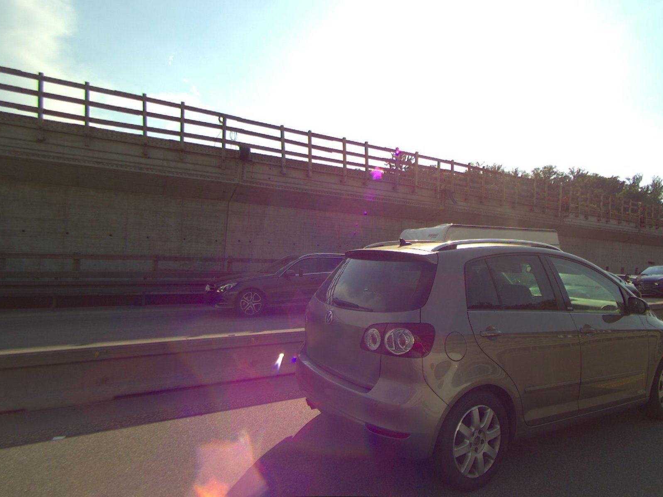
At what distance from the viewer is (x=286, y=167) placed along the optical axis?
51.8 feet

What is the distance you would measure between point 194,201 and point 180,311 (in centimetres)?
659

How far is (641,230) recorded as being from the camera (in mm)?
30362

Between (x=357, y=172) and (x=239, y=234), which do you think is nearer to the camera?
(x=239, y=234)

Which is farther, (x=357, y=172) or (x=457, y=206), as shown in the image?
(x=457, y=206)

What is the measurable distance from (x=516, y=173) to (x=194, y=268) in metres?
18.0

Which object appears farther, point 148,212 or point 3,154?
point 148,212

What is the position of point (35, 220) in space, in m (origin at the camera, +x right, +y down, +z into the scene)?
(-9.14, -0.81, 12.88)

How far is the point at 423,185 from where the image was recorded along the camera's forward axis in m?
19.2

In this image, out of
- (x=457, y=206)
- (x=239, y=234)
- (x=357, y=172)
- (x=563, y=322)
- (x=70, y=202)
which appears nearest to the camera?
(x=563, y=322)

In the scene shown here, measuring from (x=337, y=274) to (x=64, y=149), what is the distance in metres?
13.1

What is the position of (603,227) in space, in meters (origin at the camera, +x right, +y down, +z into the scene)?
(18.87, -1.37, 27.76)

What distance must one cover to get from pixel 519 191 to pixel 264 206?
14696mm

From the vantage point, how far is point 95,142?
12.7 metres

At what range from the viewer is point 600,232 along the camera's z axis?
28567mm

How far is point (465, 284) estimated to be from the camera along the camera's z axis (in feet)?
8.96

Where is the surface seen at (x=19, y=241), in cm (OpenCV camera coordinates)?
(-950, -19, 1268)

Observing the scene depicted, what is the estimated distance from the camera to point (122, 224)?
14.0m

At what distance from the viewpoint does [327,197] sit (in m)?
17.1

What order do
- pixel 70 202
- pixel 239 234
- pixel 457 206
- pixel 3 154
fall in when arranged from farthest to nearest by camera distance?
pixel 457 206 → pixel 239 234 → pixel 70 202 → pixel 3 154

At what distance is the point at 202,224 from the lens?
50.2 ft

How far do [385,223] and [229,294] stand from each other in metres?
11.4

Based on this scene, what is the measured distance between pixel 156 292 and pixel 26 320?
4.32 metres
